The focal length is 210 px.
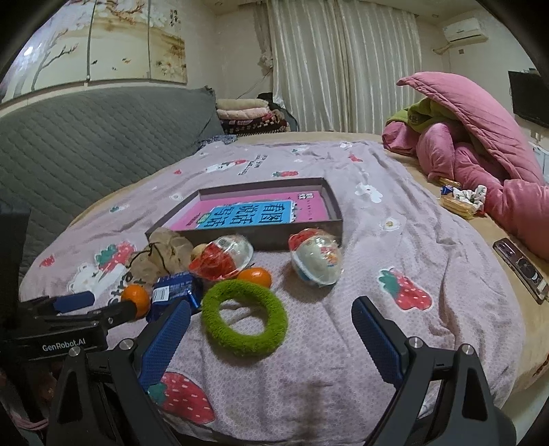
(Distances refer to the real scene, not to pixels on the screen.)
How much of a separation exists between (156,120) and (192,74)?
3.809 feet

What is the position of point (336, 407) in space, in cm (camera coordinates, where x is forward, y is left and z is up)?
(11.7, -4.8, -12.6)

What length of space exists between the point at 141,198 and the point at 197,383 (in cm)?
61.0

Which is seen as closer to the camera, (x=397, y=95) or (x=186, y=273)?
(x=186, y=273)

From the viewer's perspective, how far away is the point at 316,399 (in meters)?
0.12

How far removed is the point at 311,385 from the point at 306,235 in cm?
14.6

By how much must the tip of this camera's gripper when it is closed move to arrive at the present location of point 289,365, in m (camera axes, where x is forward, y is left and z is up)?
(0.018, -0.012, -0.064)

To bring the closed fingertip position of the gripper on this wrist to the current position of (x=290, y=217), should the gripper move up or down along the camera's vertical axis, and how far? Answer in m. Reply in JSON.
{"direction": "up", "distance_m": 0.075}

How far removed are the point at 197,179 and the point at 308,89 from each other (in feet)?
8.24

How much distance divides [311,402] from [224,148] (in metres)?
1.18

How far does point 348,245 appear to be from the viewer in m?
0.26

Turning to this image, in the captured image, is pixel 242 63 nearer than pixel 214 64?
No

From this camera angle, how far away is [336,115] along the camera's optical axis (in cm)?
235.7

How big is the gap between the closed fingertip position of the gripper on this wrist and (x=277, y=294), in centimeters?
9.0

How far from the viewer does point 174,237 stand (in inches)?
10.61

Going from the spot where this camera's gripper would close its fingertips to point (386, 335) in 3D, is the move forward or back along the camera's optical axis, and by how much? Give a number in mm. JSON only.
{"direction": "back", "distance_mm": 56}

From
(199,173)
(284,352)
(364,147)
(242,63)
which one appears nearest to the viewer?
(284,352)

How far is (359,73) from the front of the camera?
193.0cm

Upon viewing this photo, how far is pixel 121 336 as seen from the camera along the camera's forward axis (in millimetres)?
177

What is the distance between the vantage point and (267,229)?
0.877ft

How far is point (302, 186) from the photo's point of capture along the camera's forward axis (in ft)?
1.50

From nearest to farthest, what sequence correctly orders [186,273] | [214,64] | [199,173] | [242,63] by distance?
1. [186,273]
2. [199,173]
3. [214,64]
4. [242,63]

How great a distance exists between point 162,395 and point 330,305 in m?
0.18

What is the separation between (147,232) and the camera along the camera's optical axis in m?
0.30

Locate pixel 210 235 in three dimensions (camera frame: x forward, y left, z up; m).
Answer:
(0.280, 0.085, 0.007)

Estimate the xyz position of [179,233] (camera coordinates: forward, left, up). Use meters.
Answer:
(0.285, 0.135, 0.010)

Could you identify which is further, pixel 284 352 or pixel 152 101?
pixel 152 101
